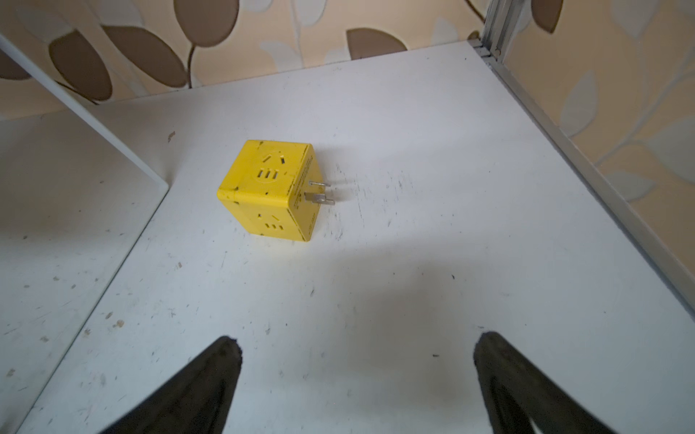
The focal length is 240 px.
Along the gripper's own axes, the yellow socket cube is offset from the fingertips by 63 millimeters to the left, 22 millimeters up and 102 millimeters forward.
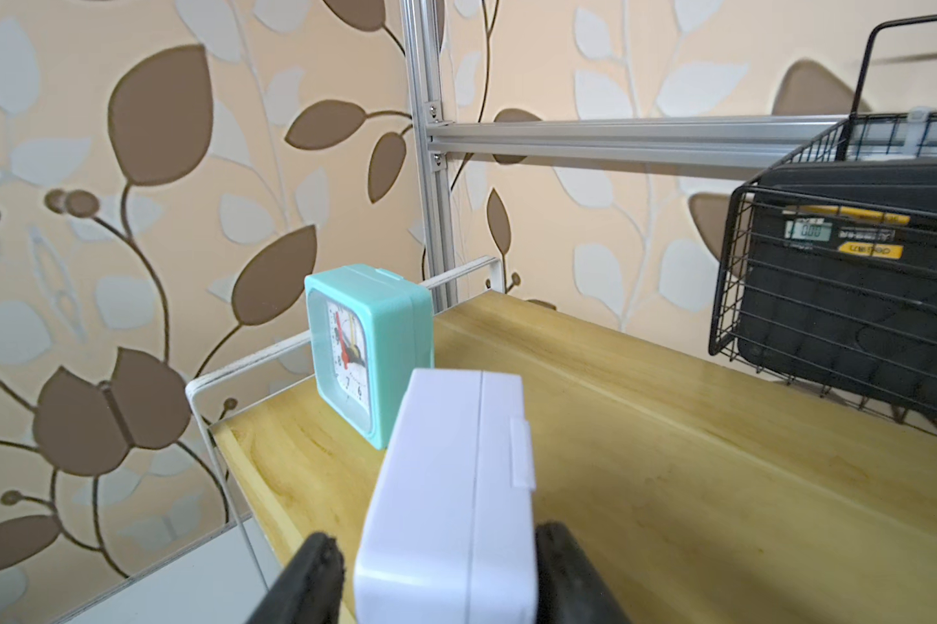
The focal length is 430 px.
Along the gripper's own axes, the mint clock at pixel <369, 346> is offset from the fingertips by 25 millimeters to the left, 2 millimeters up and 81 millimeters forward.
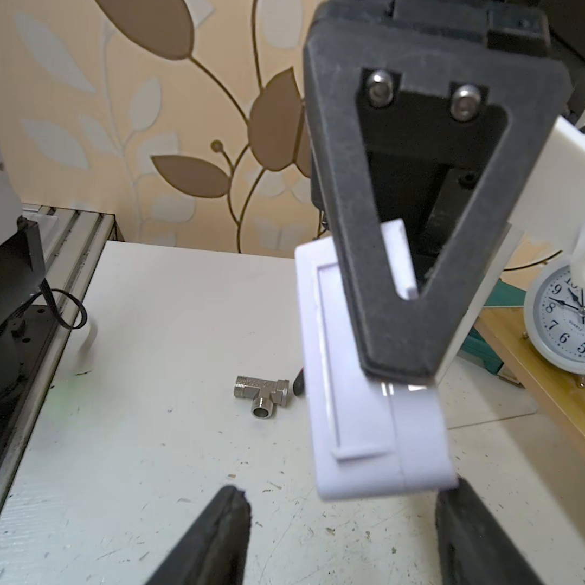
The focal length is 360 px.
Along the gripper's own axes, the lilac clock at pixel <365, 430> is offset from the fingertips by 5 millimeters to the right, 32 millimeters up and 7 millimeters back.
